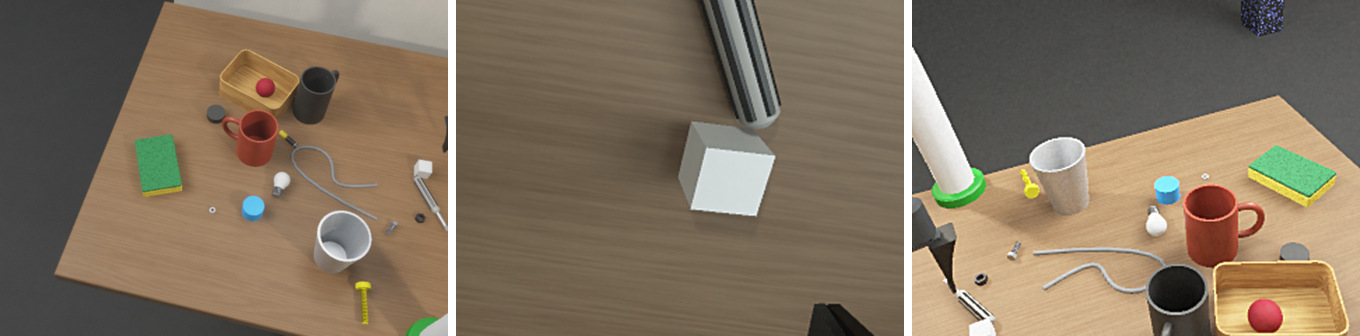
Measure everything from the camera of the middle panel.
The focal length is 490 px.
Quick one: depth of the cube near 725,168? approx. 17.3 cm
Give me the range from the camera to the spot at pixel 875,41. approx. 18.8 cm
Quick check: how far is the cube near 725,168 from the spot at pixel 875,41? approx. 7.2 cm
